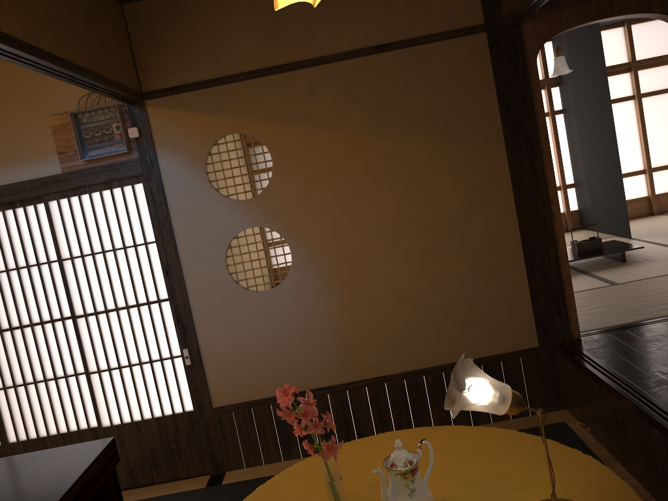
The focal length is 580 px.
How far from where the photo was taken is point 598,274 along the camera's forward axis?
523 cm

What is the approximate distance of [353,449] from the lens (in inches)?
88.7

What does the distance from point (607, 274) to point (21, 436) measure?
5773 millimetres

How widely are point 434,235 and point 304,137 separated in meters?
1.02

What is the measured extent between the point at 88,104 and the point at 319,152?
4.80 feet

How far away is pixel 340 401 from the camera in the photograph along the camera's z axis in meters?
3.74

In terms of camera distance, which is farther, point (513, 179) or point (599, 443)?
point (513, 179)

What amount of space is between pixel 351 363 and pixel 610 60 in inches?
422

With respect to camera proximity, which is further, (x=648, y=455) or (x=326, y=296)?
(x=326, y=296)

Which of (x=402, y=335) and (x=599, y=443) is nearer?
(x=599, y=443)

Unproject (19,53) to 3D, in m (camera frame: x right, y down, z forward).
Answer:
(-1.20, -0.69, 2.21)

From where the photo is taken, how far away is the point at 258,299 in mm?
3692

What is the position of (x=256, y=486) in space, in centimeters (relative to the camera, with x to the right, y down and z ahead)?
(-47, 154, 352)

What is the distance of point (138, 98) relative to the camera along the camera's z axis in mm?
3485

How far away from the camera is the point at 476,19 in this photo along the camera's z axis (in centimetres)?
352

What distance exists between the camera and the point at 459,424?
3.75 metres

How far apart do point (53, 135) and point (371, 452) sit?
2.76 m

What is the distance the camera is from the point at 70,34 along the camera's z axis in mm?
2686

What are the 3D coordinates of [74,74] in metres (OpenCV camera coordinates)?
(-1.19, -0.73, 2.65)

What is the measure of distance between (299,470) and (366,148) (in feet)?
6.68

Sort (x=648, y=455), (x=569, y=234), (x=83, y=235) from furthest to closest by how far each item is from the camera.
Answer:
(x=569, y=234), (x=83, y=235), (x=648, y=455)

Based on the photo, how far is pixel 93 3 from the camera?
10.1ft

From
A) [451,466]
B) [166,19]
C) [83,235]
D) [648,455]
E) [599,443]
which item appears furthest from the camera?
[83,235]
